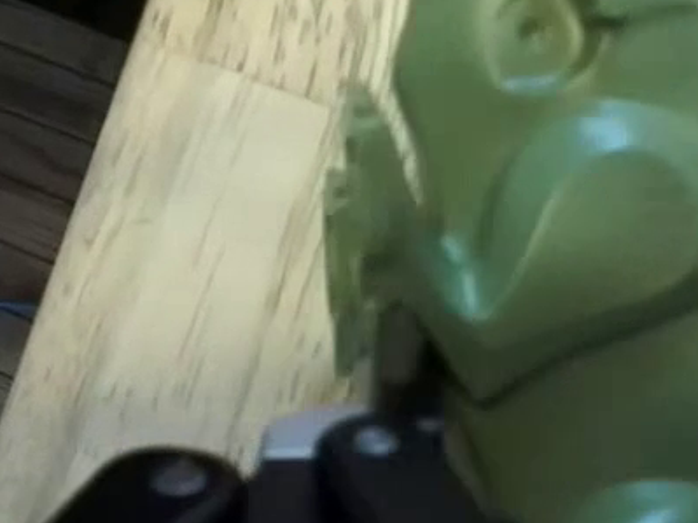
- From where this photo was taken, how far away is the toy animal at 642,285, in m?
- The depth is 0.139 metres.
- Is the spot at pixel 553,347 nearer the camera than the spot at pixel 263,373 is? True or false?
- True.
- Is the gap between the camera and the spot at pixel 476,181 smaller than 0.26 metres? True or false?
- True.
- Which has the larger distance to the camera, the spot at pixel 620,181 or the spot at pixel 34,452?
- The spot at pixel 34,452.
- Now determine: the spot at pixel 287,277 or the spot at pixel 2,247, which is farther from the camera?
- That would be the spot at pixel 2,247.
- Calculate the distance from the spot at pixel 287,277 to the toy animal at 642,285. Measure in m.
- I'd say 0.069 metres.
